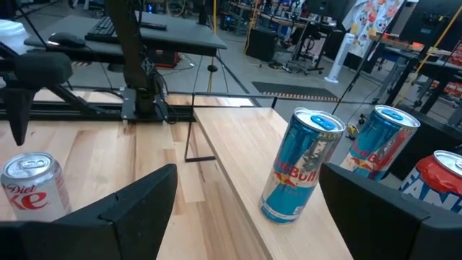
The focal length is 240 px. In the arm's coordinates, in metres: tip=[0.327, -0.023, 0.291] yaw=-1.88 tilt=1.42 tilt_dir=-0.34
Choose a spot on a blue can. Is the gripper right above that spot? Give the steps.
Blue can: pixel (315, 130)
Where the gripper would land: below the picture
Error right in the picture ≈ 0.075 m
Error up in the picture ≈ 0.106 m
Picture right, in the arm's axes = (cos(yaw), sin(yaw)) = (cos(-1.88), sin(-1.88)) = (-0.304, -0.953)
Picture up, in the arm's axes = (-sin(yaw), cos(yaw)) = (0.953, -0.304)
Move = error right × picture right + error up × picture up = 0.075 × (-0.304, -0.953) + 0.106 × (0.953, -0.304) = (0.078, -0.104) m
New position = tip + move = (0.327, -0.023) + (0.078, -0.104) = (0.405, -0.127) m
Distance to move = √(0.078² + (-0.104)²) = 0.130 m
Lined up (within 0.02 m)? 0.130 ≥ 0.02, so no
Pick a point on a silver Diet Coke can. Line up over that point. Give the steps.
Silver Diet Coke can: pixel (32, 180)
Where the gripper would land: below the picture
Error right in the picture ≈ -0.236 m
Error up in the picture ≈ 0.145 m
Picture right, in the arm's axes = (cos(yaw), sin(yaw)) = (cos(-1.88), sin(-1.88)) = (-0.304, -0.953)
Picture up, in the arm's axes = (-sin(yaw), cos(yaw)) = (0.953, -0.304)
Move = error right × picture right + error up × picture up = -0.236 × (-0.304, -0.953) + 0.145 × (0.953, -0.304) = (0.210, 0.181) m
New position = tip + move = (0.327, -0.023) + (0.210, 0.181) = (0.537, 0.158) m
Distance to move = √(0.210² + 0.181²) = 0.277 m
Already lined up (within 0.02 m)? 0.277 ≥ 0.02, so no
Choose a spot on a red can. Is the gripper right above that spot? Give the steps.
Red can: pixel (432, 183)
Where the gripper would land: below the picture
Error right in the picture ≈ 0.207 m
Error up in the picture ≈ 0.092 m
Picture right, in the arm's axes = (cos(yaw), sin(yaw)) = (cos(-1.88), sin(-1.88)) = (-0.304, -0.953)
Picture up, in the arm's axes = (-sin(yaw), cos(yaw)) = (0.953, -0.304)
Move = error right × picture right + error up × picture up = 0.207 × (-0.304, -0.953) + 0.092 × (0.953, -0.304) = (0.025, -0.225) m
New position = tip + move = (0.327, -0.023) + (0.025, -0.225) = (0.352, -0.248) m
Distance to move = √(0.025² + (-0.225)²) = 0.226 m
Lined up (within 0.02 m)? 0.226 ≥ 0.02, so no
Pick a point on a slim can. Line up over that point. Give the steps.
Slim can: pixel (390, 126)
Where the gripper would land: below the picture
Error right in the picture ≈ 0.190 m
Error up in the picture ≈ 0.160 m
Picture right, in the arm's axes = (cos(yaw), sin(yaw)) = (cos(-1.88), sin(-1.88)) = (-0.304, -0.953)
Picture up, in the arm's axes = (-sin(yaw), cos(yaw)) = (0.953, -0.304)
Move = error right × picture right + error up × picture up = 0.190 × (-0.304, -0.953) + 0.160 × (0.953, -0.304) = (0.095, -0.230) m
New position = tip + move = (0.327, -0.023) + (0.095, -0.230) = (0.422, -0.253) m
Distance to move = √(0.095² + (-0.230)²) = 0.249 m
Already lined up (within 0.02 m)? 0.249 ≥ 0.02, so no
